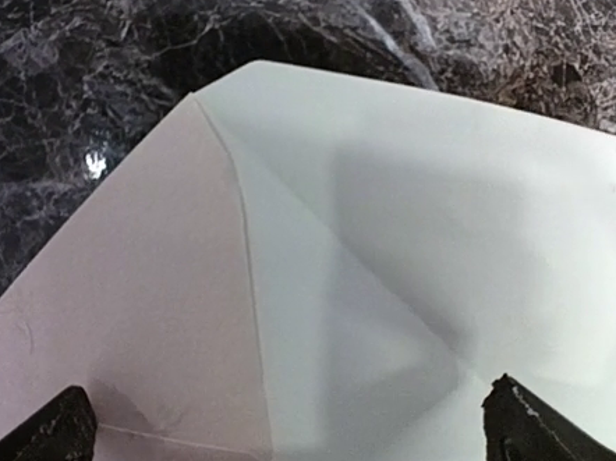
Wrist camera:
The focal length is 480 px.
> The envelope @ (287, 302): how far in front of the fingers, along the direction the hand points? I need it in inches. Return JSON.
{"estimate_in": 0.6}
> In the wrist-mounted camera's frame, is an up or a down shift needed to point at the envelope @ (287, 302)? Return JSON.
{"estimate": "up"}
